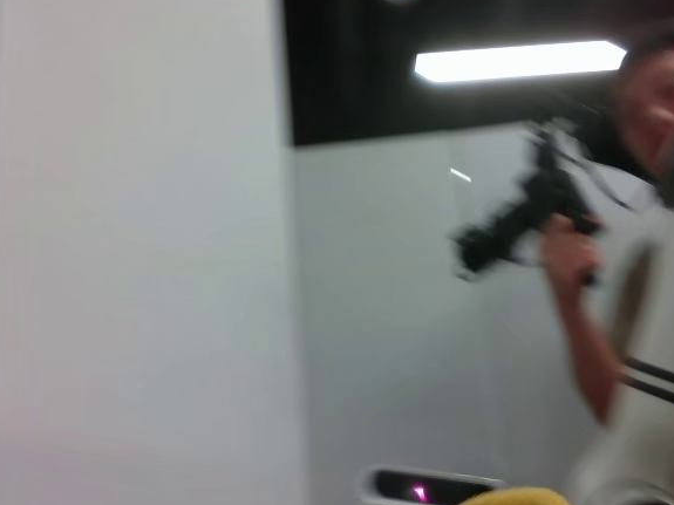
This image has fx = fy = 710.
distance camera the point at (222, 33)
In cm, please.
The point at (222, 33) sits about 106.8cm away.

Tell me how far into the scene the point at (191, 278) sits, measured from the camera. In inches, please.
Close to 37.3in.

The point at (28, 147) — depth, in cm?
94.5cm or so.

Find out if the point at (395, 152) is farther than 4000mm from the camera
No.

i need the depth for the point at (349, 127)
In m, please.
About 4.454m.

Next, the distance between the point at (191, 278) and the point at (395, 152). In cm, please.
80.7cm

